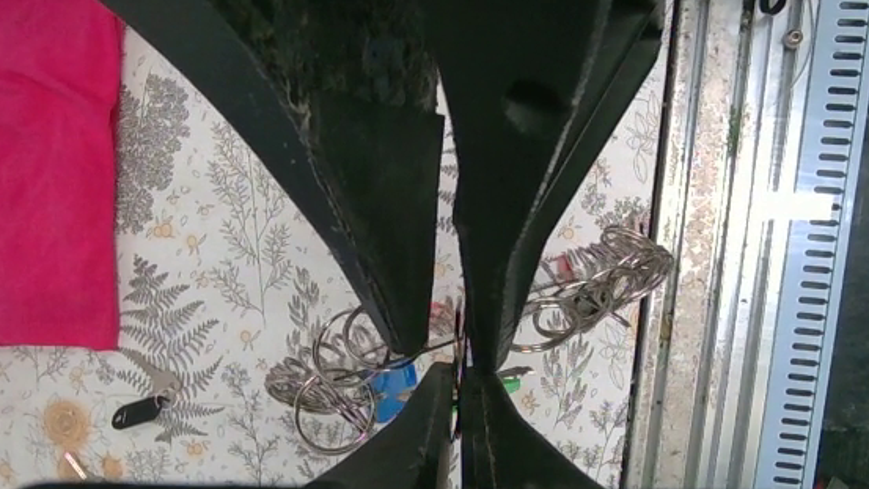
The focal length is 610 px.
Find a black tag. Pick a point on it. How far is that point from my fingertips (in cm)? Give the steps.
Where the fingertips would meet: pixel (453, 374), depth ≈ 14.9 cm
Black tag: pixel (135, 414), depth ≈ 50.0 cm
Ahead = object depth - fingertip depth = 50.0 - 14.9 = 35.1 cm
Right of the fingertips ≈ -27.1 cm
Down from the fingertips ≈ 7.8 cm
Straight-line distance = √(ahead² + right² + down²) = √(35.1² + (-27.1)² + 7.8²) = 45.0 cm
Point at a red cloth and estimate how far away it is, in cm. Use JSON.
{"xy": [41, 44], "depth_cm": 47.5}
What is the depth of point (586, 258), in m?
0.45
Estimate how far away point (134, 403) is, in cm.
50.5
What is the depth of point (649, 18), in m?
0.10
